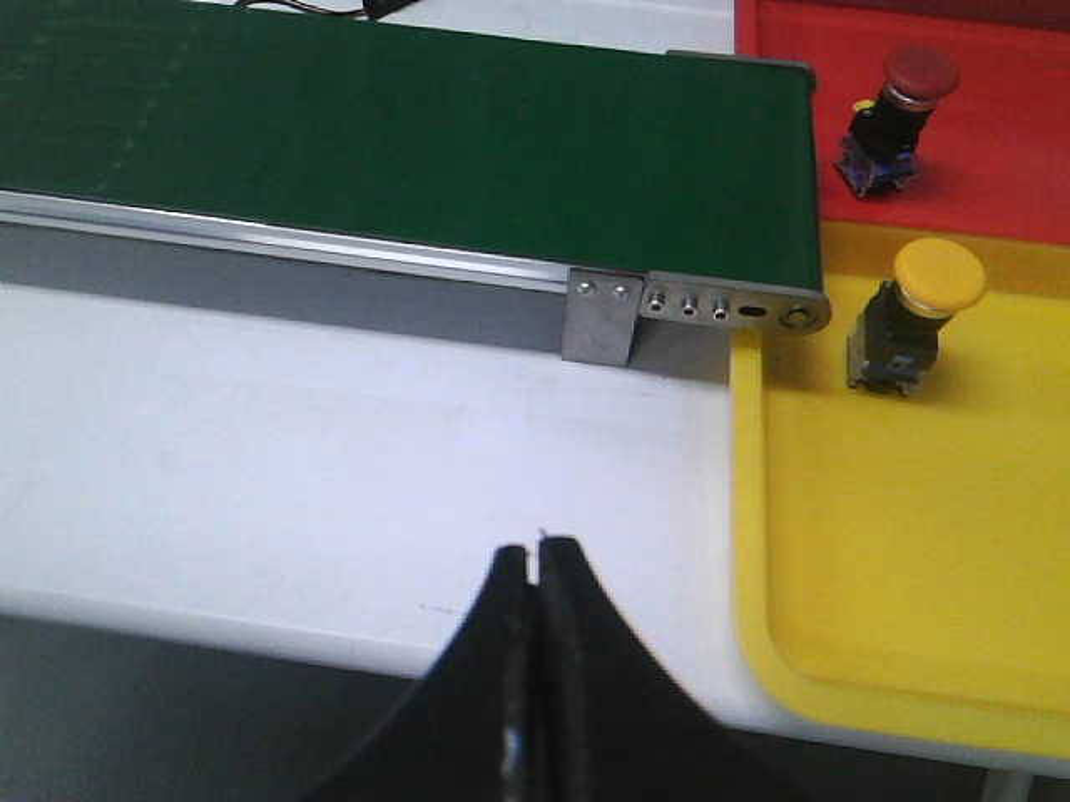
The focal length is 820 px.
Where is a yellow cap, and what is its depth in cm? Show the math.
Location: (942, 276)
Edge pixels: (902, 293), (976, 256)
Apparent size = sqrt((976 - 902)^2 + (293 - 256)^2) = 83 px
Physical size ≈ 3.7 cm
Distance = focal length * physical size / apparent size = 820 * 3.7 / 83 = 36.6 cm
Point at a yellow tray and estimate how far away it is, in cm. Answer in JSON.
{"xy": [900, 525], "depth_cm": 36.5}
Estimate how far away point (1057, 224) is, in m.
0.469
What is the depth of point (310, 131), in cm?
39.6
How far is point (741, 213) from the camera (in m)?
0.375
